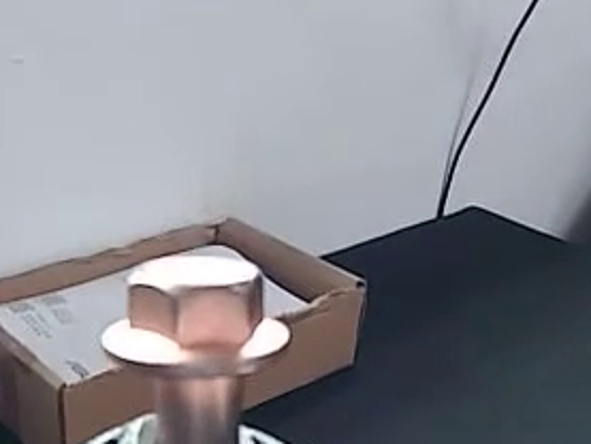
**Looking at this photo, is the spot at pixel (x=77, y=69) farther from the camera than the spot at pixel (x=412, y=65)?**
no

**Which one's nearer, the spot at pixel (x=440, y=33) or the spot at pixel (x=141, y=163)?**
When the spot at pixel (x=440, y=33) and the spot at pixel (x=141, y=163) are compared by distance to the camera, the closer is the spot at pixel (x=141, y=163).

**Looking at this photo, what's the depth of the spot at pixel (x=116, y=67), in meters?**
From the lens, the spot at pixel (x=116, y=67) is about 0.508 m away.

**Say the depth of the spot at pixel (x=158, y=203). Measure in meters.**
Seen from the camera, the spot at pixel (x=158, y=203) lies at a depth of 0.562 m.

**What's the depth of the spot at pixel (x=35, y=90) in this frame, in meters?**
The spot at pixel (x=35, y=90) sits 0.479 m from the camera.

